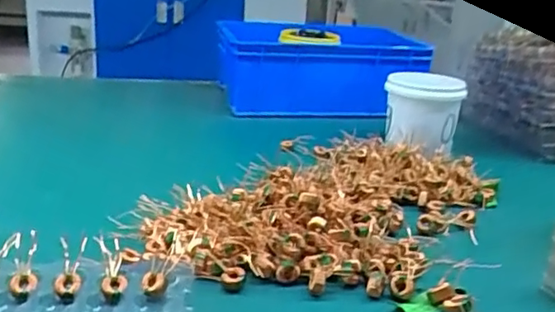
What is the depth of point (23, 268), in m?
0.517
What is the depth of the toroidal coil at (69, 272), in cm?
51.9
